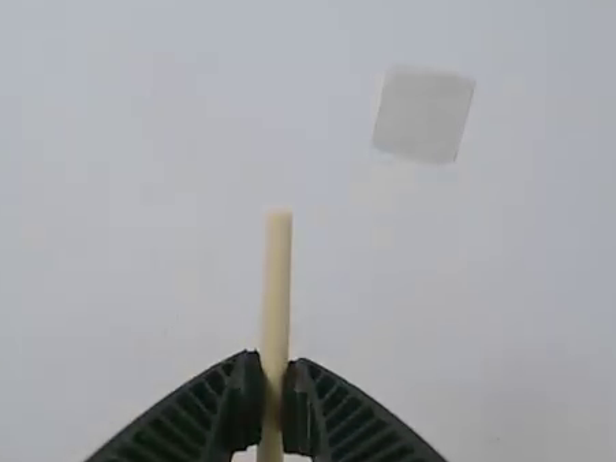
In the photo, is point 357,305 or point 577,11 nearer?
point 577,11

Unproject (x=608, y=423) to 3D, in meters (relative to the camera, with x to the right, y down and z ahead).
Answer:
(0.227, 0.145, 0.460)

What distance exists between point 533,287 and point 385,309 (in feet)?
0.35

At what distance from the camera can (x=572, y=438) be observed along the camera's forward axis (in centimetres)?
46.9

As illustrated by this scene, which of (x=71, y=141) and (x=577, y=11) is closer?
(x=577, y=11)

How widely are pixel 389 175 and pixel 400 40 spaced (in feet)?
0.29

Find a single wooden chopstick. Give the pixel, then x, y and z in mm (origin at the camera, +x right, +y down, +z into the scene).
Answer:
(275, 290), at (-7, 12, 126)

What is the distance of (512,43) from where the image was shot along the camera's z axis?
394 mm

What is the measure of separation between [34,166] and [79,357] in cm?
16.6

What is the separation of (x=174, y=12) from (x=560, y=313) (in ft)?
1.13

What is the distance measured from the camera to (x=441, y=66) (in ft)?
1.33

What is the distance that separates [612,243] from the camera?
420 mm

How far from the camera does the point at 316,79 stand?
0.42 metres

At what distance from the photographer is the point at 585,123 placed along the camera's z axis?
0.40 metres

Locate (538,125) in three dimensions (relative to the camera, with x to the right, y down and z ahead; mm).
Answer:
(152, -69, 405)

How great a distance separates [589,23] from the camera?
38.3 cm

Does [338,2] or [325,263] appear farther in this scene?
[325,263]

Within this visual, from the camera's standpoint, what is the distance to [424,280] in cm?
45.2
